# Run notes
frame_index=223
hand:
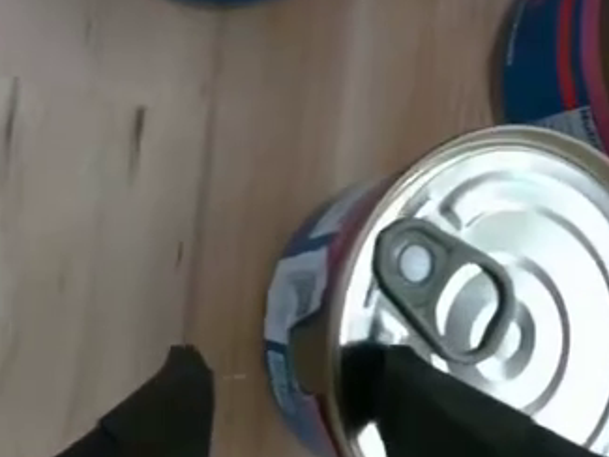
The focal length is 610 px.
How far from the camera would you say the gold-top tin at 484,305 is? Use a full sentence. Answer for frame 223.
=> As far as I can tell, the gold-top tin at 484,305 is 0.116 m from the camera.
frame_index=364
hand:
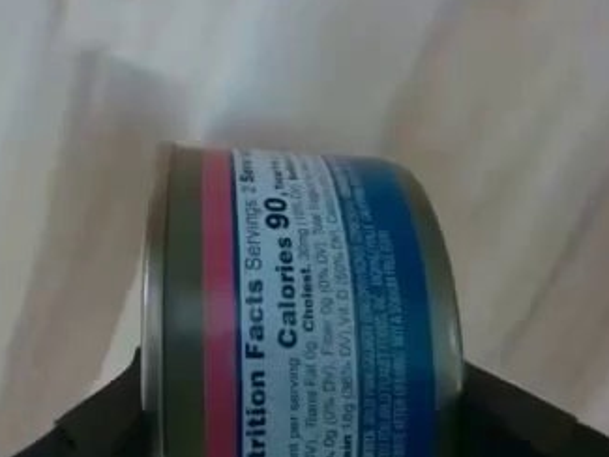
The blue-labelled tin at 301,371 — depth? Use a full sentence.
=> The distance between the camera and the blue-labelled tin at 301,371 comes out to 0.077 m.
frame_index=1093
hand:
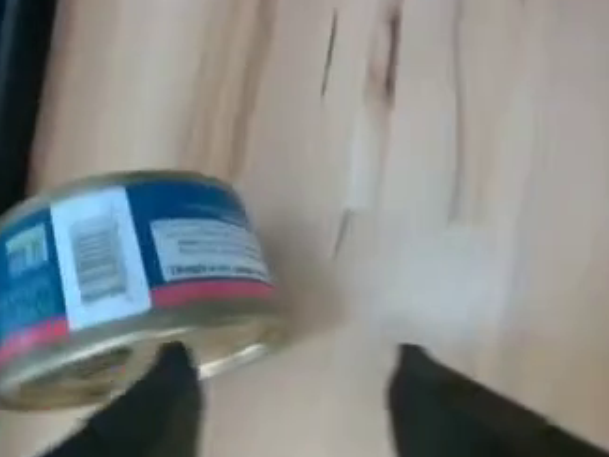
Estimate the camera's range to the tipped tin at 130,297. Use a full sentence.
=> The tipped tin at 130,297 has a depth from the camera of 0.131 m.
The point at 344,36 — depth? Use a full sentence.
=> The estimated depth of the point at 344,36 from the camera is 0.207 m.
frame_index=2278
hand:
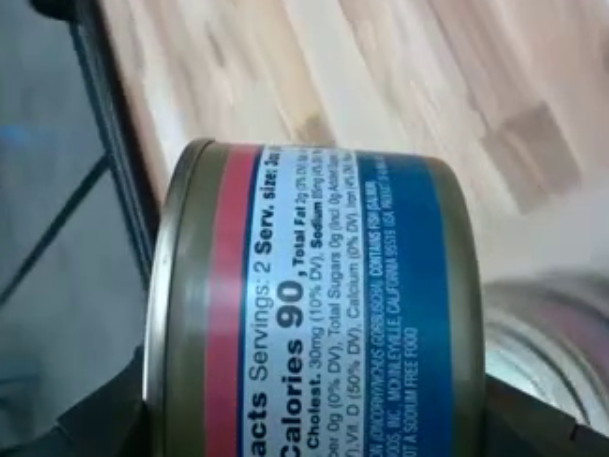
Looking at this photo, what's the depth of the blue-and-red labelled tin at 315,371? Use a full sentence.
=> The distance between the lens and the blue-and-red labelled tin at 315,371 is 0.081 m.
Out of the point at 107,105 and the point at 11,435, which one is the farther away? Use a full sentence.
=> Between the point at 107,105 and the point at 11,435, the more distant from the lens is the point at 11,435.
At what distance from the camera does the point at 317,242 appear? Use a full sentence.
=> Seen from the camera, the point at 317,242 lies at a depth of 0.089 m.
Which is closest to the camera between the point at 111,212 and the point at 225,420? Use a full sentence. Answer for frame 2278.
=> In the comparison between the point at 111,212 and the point at 225,420, the closer to the camera is the point at 225,420.
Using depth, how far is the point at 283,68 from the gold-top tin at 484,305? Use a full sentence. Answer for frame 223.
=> Going straight from the point at 283,68 to the gold-top tin at 484,305 covers 0.073 m.
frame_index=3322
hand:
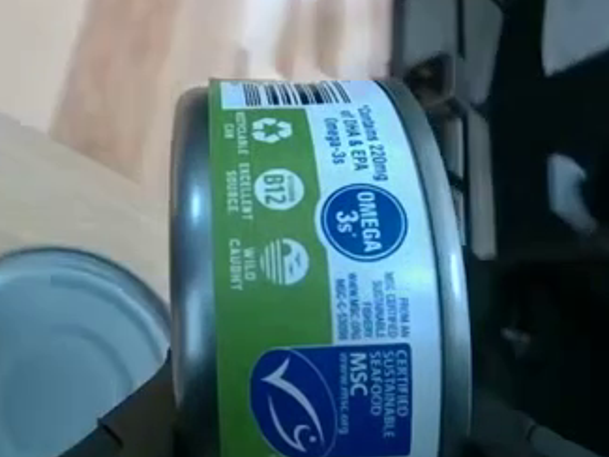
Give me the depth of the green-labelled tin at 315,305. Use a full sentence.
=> From the viewpoint of this photo, the green-labelled tin at 315,305 is 0.068 m away.
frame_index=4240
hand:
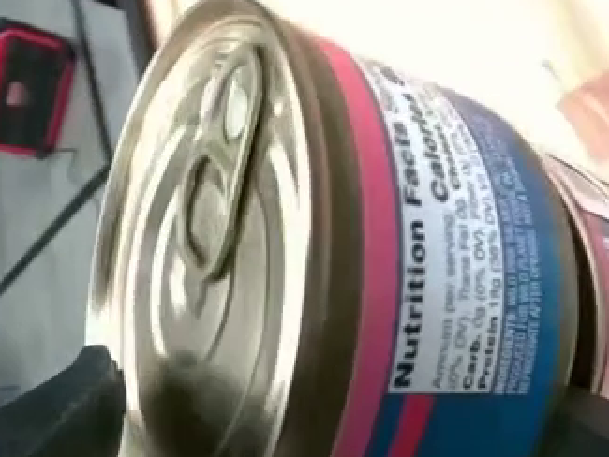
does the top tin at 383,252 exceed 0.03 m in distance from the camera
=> Yes
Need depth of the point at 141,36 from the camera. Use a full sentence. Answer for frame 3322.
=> Looking through the camera, the point at 141,36 is about 0.315 m away.
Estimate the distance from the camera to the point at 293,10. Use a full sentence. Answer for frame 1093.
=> The point at 293,10 has a depth from the camera of 0.214 m.
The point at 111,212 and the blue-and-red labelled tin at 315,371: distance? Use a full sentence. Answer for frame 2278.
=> A straight line from the point at 111,212 to the blue-and-red labelled tin at 315,371 would be 2.444 m long.
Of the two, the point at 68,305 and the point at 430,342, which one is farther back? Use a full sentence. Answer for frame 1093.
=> Of the two, the point at 68,305 and the point at 430,342, the farther is the point at 430,342.
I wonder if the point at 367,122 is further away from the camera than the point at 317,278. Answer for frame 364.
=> Yes
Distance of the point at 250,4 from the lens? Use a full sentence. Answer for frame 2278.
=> As far as I can tell, the point at 250,4 is 0.495 m from the camera.
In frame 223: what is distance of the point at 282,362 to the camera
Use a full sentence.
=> The point at 282,362 sits 0.121 m from the camera.
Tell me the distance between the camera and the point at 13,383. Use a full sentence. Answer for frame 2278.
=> The distance from the camera to the point at 13,383 is 3.236 m.
